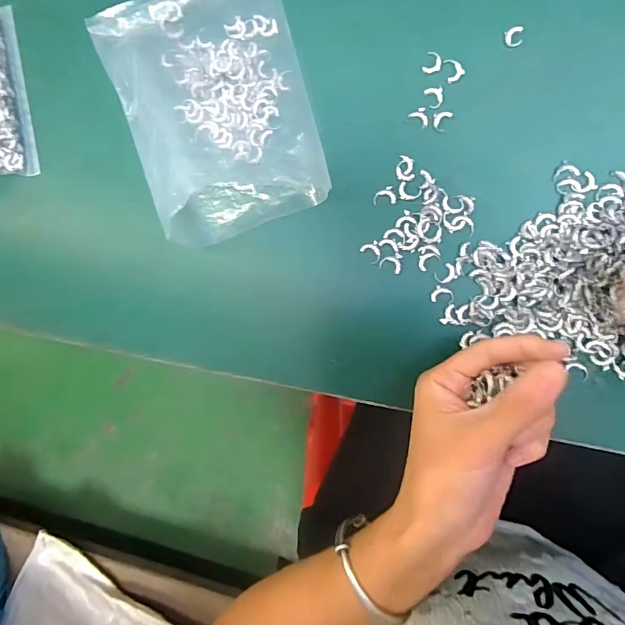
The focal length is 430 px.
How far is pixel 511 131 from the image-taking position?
0.282 m

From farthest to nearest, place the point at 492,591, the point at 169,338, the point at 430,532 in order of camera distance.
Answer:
the point at 169,338
the point at 492,591
the point at 430,532

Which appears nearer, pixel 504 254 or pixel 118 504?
pixel 504 254

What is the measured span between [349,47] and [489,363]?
0.233 meters

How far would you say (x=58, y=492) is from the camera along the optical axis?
1153 millimetres

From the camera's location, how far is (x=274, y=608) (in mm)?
297

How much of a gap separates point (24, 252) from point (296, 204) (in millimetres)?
226

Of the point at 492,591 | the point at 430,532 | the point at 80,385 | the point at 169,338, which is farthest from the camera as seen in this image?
the point at 80,385

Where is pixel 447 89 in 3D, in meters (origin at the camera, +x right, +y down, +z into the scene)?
(0.092, -0.154, 0.286)

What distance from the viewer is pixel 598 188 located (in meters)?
0.276

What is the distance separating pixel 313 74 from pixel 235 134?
0.227ft

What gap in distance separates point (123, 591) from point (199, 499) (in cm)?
24.2

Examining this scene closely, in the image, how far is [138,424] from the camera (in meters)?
1.089

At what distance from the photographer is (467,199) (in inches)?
11.27

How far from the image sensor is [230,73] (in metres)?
0.294

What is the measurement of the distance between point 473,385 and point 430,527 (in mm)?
76

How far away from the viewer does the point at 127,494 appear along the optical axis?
112.3cm

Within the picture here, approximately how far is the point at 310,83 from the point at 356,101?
1.37 inches

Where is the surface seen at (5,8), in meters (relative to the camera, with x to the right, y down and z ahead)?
(-0.252, -0.249, 0.325)

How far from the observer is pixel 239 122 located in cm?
30.1

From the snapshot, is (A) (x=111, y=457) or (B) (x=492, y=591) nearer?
(B) (x=492, y=591)

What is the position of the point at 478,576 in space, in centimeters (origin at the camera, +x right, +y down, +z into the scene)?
(10.4, 16.4, 29.3)
